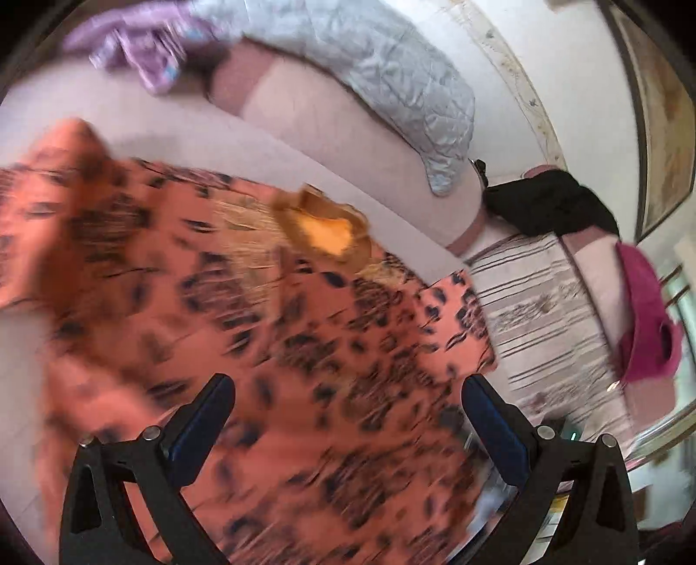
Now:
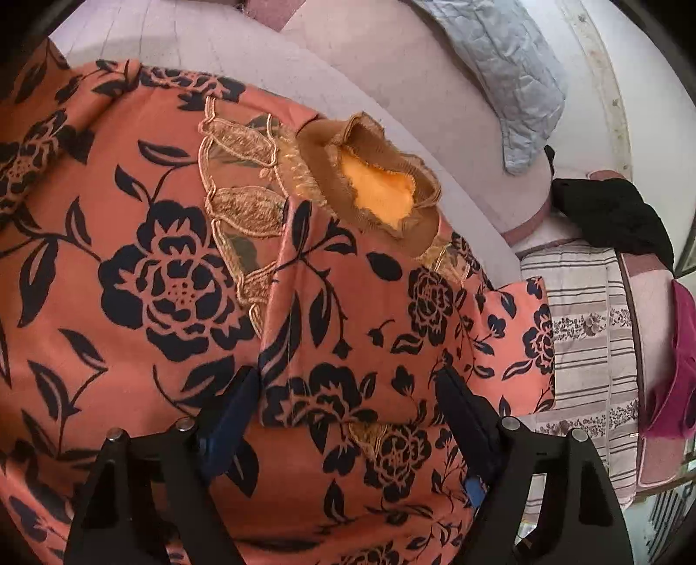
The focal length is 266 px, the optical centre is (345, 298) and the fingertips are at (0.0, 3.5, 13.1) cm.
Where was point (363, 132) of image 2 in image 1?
[309, 196]
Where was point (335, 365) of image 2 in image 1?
[309, 334]
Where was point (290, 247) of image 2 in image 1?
[275, 272]
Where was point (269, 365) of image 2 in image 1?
[271, 333]
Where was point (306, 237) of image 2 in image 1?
[283, 266]
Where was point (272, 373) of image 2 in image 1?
[274, 337]
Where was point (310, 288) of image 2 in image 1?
[290, 293]
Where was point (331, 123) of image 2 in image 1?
[287, 195]
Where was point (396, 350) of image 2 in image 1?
[347, 329]
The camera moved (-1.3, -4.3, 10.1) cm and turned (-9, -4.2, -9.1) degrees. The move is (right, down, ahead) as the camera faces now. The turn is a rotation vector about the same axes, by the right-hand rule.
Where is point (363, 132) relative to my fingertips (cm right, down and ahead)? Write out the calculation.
Match in image 1: (309, 196)
Lens distortion: too large to triangulate
Depth by eye ≈ 17.1 cm
Right of the camera ≈ 1.3 cm
Down from the camera ≈ -12.5 cm
Offset = (right, down, depth) - fingertips = (1.3, -12.5, 17.1) - (0.0, 3.5, 13.1) = (1.3, -16.0, 4.0) cm
Would the fingertips close on that exact spot? no
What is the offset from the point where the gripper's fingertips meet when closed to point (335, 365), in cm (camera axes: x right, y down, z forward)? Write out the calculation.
Match in image 1: (309, 334)
Lens distortion: small
Corrected for the turn = (309, 334) rotated by (9, 4.2, 9.1) degrees = (327, 288)
Disparity in y = 288 - 365 = -77 px
Pixels from centre = 288 - 298 = -10 px
Depth = (focal length * move down - pixels from centre * move ahead) / disparity = (266 * (-4.3) - (-10) * 10.1) / (-77) = (-1143.8 - (-101)) / (-77) = -1042.8 / (-77) = 13.5 cm
Right of the camera = (x - centre x) * depth / focal length = (335 - 345) * 13.5 / 266 = -0.5 cm
Down from the camera = (y - centre y) * depth / focal length = (365 - 298) * 13.5 / 266 = 3.4 cm
Offset = (right, down, depth) - fingertips = (-0.5, 3.4, 13.5) - (0.0, 3.5, 13.1) = (-0.5, -0.1, 0.4) cm
Would the fingertips close on that exact spot? yes
